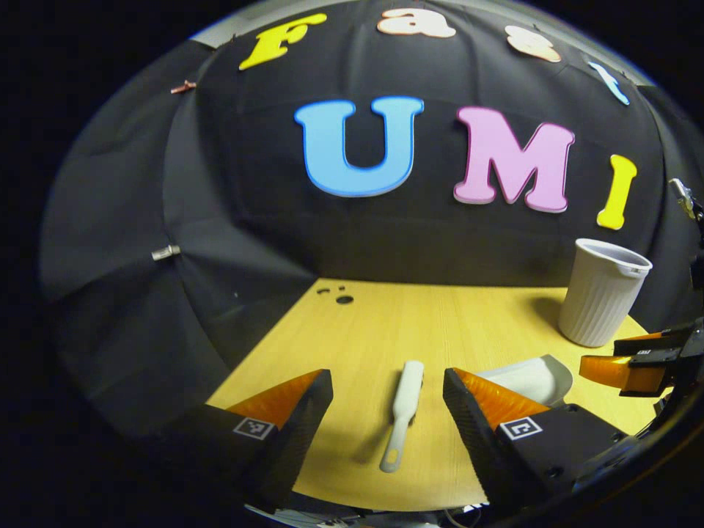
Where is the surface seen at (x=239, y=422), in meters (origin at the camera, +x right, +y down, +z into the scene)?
(-0.055, 0.080, 0.074)

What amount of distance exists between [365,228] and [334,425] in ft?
1.855

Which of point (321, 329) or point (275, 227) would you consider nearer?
point (321, 329)

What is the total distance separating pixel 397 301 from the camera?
0.670 meters

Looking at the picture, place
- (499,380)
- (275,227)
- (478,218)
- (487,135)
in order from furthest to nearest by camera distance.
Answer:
1. (275,227)
2. (478,218)
3. (487,135)
4. (499,380)

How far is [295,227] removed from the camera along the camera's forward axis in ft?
2.371

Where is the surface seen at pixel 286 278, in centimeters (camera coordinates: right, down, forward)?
(-24.0, 5.8, 83.1)

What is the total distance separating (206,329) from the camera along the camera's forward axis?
0.657 metres

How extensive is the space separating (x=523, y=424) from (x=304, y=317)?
618mm

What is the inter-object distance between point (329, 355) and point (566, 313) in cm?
58.3

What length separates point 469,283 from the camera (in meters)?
0.681

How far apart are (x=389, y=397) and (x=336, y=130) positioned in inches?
27.76

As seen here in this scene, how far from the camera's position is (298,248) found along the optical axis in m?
0.760

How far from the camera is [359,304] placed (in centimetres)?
67.7

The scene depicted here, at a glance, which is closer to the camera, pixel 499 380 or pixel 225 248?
pixel 499 380

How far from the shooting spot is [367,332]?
0.544m

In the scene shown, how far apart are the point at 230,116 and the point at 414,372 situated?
94.8 cm

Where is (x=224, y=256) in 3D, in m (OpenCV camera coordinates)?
(-0.435, -0.031, 0.711)

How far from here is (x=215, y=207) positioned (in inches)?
26.86

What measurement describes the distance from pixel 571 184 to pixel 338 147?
67.2 cm

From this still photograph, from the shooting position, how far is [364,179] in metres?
0.589

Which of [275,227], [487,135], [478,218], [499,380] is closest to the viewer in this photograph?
[499,380]

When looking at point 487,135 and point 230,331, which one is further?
point 230,331
